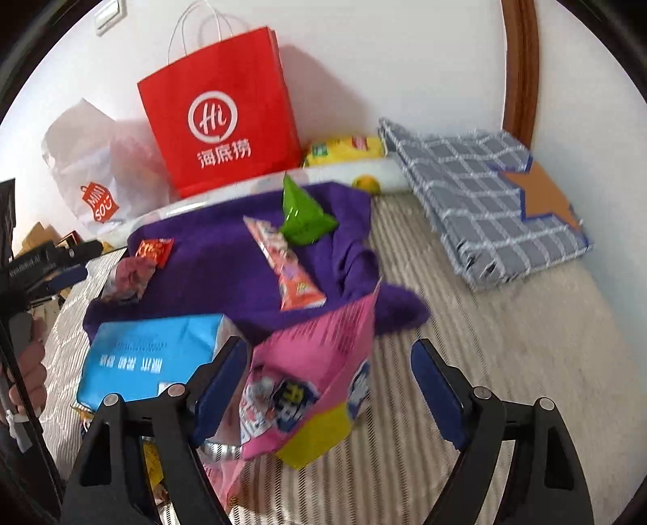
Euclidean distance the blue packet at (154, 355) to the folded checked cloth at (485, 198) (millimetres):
375
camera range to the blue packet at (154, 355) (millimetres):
130
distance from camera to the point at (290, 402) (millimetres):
99
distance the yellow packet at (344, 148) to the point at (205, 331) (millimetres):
357
